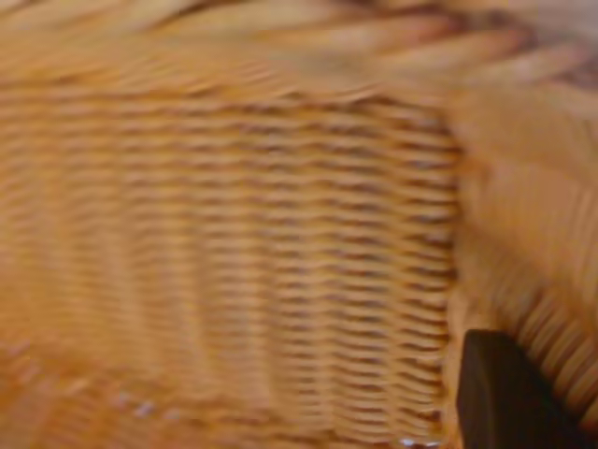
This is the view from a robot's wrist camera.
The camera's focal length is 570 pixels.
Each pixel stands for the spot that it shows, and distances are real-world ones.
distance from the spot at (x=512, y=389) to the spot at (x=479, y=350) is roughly 0.016 m
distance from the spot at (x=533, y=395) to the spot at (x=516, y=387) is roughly 0.003 m
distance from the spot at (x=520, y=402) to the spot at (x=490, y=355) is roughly 0.016 m
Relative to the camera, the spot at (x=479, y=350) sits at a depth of 0.114 m.
